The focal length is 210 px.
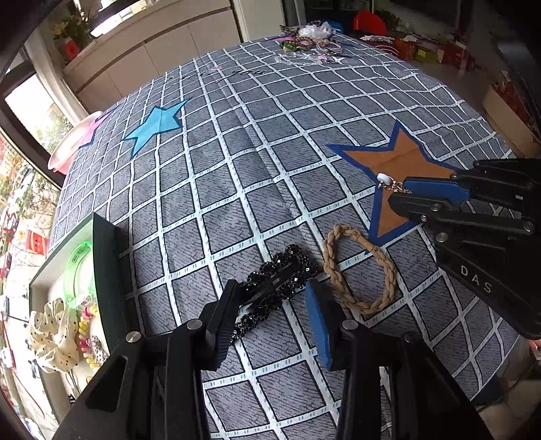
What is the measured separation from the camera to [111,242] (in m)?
0.159

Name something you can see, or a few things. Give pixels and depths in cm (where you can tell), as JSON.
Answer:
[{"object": "black beaded hair clip", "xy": [281, 274], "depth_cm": 13.2}, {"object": "braided tan hair tie", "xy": [358, 267]}, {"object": "grey checked cloth", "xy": [237, 190], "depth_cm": 17.2}]

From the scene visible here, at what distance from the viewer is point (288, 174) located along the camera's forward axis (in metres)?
0.171

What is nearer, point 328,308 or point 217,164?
point 328,308

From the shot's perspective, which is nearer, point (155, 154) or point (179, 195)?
point (179, 195)

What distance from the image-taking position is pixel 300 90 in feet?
0.747

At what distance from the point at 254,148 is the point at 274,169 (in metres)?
0.035

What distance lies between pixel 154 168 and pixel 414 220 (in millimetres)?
259

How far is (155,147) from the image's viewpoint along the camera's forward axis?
0.223 metres

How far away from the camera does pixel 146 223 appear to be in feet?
0.568

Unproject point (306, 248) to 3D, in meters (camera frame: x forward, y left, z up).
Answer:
(0.144, -0.023, -0.012)

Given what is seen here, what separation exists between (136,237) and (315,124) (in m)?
0.213

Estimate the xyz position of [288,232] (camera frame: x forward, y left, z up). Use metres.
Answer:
(0.151, -0.011, -0.001)

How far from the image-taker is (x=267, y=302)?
5.07 inches

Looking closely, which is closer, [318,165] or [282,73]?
[318,165]

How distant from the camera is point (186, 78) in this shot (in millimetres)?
316

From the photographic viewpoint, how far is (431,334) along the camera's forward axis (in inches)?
4.08

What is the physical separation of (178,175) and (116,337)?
0.163 m
